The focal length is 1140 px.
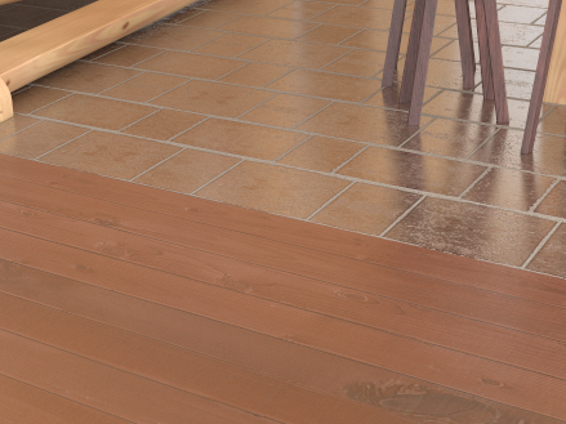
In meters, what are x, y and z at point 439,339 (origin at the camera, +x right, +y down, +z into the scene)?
(0.46, 0.38, 3.49)

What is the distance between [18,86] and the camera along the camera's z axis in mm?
5607

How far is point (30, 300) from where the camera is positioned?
375 centimetres

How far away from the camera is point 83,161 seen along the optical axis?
4.85m

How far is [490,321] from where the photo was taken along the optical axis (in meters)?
3.59

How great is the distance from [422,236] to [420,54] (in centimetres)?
120

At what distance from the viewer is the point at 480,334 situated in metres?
3.52

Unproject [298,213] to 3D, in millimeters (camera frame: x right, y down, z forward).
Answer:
(56, 3, 4332)

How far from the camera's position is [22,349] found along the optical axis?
3474 millimetres

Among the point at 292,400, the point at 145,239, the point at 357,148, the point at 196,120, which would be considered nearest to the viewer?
the point at 292,400

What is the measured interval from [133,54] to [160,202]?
80.6 inches

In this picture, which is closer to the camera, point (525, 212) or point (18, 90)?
point (525, 212)

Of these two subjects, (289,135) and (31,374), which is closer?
(31,374)

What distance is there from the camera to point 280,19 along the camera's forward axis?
6.84 m

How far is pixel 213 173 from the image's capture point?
15.4 feet

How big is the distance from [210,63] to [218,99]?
60 cm

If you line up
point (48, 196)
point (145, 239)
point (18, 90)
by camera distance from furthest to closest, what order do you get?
point (18, 90) → point (48, 196) → point (145, 239)

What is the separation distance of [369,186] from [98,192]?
1.08m

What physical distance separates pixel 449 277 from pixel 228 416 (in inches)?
41.1

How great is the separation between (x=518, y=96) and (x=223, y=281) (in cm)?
223

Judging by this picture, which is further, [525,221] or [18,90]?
[18,90]

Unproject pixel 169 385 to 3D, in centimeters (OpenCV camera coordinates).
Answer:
(-33, 50, 329)

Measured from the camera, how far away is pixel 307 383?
3.29 m
